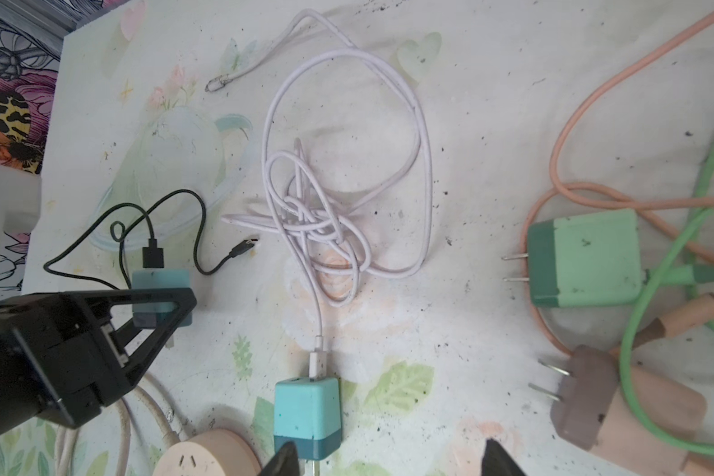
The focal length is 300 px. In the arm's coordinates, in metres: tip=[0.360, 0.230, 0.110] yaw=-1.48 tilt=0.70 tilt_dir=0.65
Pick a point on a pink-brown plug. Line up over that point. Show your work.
Pink-brown plug: pixel (622, 415)
Spot straight below the gripper: (458, 388)
Error right in the picture ≈ 0.075 m
Error up in the picture ≈ 0.001 m
Picture right, in the arm's axes = (cos(yaw), sin(yaw)) = (cos(-1.48), sin(-1.48)) = (0.091, -0.996)
Picture up, in the arm's axes = (-sin(yaw), cos(yaw)) = (0.996, 0.091)
Move = error right · picture right + error up · picture up = 0.075 · (0.091, -0.996) + 0.001 · (0.996, 0.091) = (0.008, -0.075) m
Goal = tip + move = (0.360, 0.230) + (0.008, -0.075) = (0.368, 0.155) m
Distance to move = √(0.008² + (-0.075)²) = 0.075 m
Lined up already (within 0.02 m)? 0.075 ≥ 0.02, so no
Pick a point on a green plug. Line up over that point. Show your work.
Green plug: pixel (584, 258)
Spot straight below the gripper: (458, 388)
Error right in the picture ≈ 0.065 m
Error up in the picture ≈ 0.065 m
Picture right, in the arm's axes = (cos(yaw), sin(yaw)) = (cos(-1.48), sin(-1.48)) = (0.091, -0.996)
Picture up, in the arm's axes = (-sin(yaw), cos(yaw)) = (0.996, 0.091)
Move = error right · picture right + error up · picture up = 0.065 · (0.091, -0.996) + 0.065 · (0.996, 0.091) = (0.071, -0.059) m
Goal = tip + move = (0.360, 0.230) + (0.071, -0.059) = (0.431, 0.171) m
Distance to move = √(0.071² + (-0.059)²) = 0.092 m
Lined up already (within 0.02 m)? 0.092 ≥ 0.02, so no
